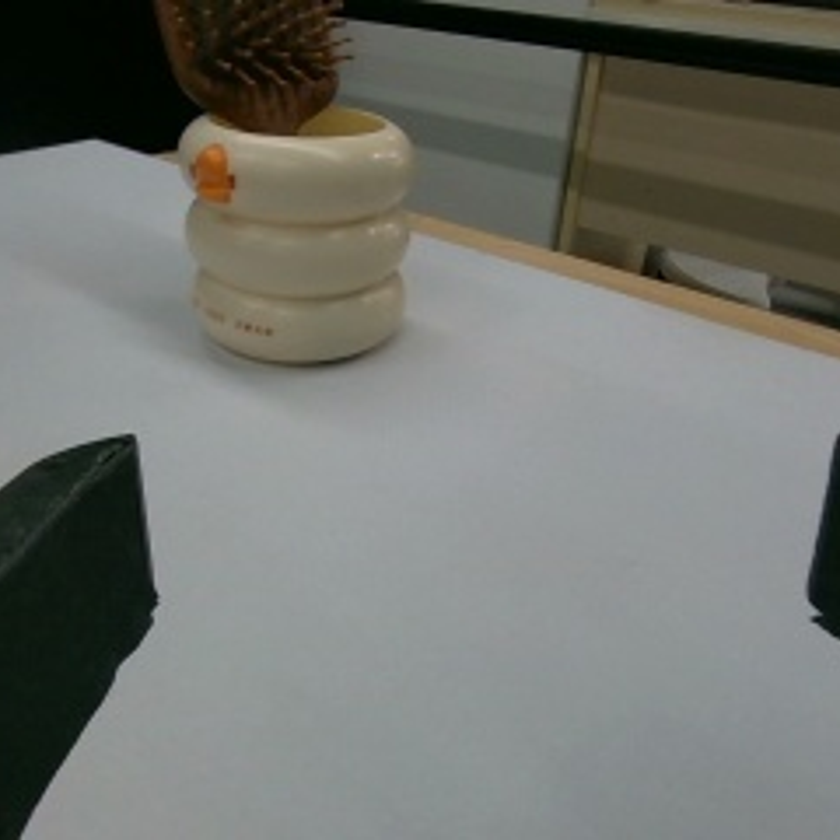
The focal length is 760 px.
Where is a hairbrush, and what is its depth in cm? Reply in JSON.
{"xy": [253, 47], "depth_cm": 32.1}
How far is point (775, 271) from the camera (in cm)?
140.0
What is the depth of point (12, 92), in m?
1.052
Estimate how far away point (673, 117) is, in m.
1.376
